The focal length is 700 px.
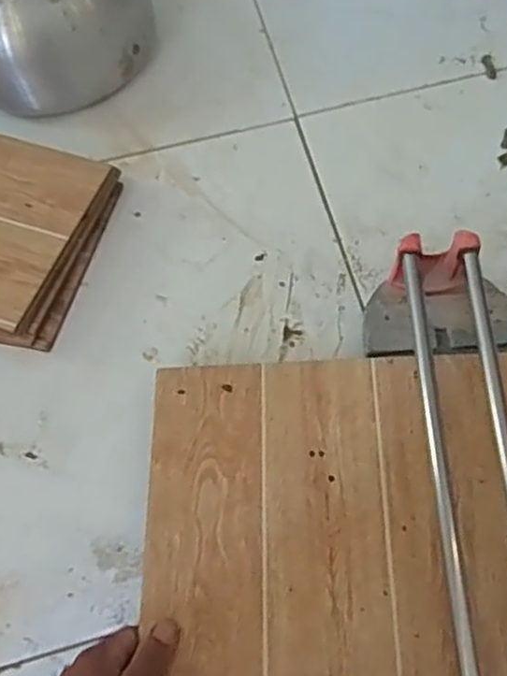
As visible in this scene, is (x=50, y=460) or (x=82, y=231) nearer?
(x=50, y=460)

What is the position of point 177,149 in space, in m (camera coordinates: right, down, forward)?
(-0.086, -0.220, 0.823)

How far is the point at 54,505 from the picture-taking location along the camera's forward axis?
2.138 ft

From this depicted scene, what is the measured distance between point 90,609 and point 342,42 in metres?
0.700

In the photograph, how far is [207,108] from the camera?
33.56 inches

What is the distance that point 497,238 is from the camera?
724mm

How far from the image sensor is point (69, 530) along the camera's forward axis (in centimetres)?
63.8

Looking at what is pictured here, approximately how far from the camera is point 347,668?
532mm

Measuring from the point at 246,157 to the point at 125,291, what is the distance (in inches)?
8.34

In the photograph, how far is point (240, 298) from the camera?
28.46 inches

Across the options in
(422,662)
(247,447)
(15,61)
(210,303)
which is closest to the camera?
(422,662)

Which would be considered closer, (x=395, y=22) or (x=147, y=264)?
(x=147, y=264)

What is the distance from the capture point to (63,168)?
0.759 meters

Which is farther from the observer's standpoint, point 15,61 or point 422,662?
point 15,61

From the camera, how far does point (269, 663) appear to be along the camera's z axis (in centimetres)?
53.8

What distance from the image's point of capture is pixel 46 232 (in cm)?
71.8

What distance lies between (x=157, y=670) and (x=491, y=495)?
29.4 cm

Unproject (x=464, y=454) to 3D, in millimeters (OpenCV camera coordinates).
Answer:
(184, 101, 595)

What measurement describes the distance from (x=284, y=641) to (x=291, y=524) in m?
0.088

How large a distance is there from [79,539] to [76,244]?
0.951 feet

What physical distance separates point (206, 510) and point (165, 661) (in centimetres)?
11.7

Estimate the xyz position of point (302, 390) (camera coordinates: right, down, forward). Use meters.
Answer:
(0.046, 0.047, 0.637)

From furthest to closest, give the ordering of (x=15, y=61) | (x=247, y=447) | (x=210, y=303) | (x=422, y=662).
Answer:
1. (x=15, y=61)
2. (x=210, y=303)
3. (x=247, y=447)
4. (x=422, y=662)
